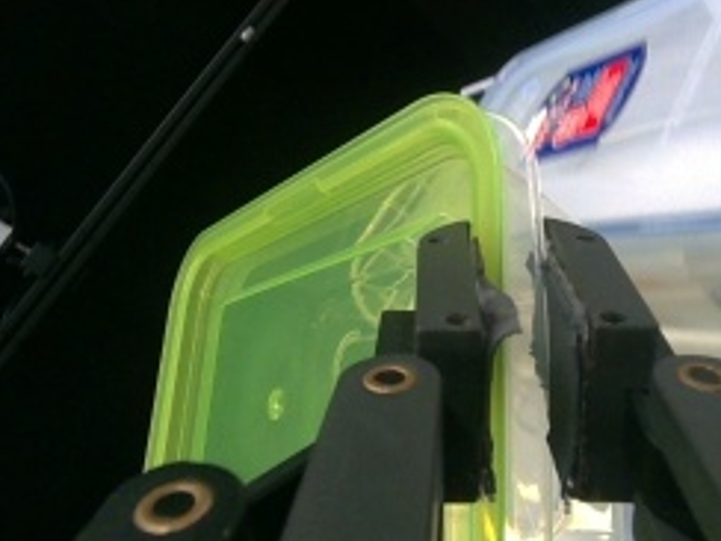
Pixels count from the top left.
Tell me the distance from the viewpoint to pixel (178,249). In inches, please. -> 46.7
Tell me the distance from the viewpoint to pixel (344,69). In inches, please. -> 50.7
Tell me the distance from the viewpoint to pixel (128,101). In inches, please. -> 45.4
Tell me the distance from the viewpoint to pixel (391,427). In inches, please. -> 2.6
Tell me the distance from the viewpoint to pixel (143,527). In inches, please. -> 2.3
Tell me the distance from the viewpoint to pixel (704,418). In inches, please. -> 2.4
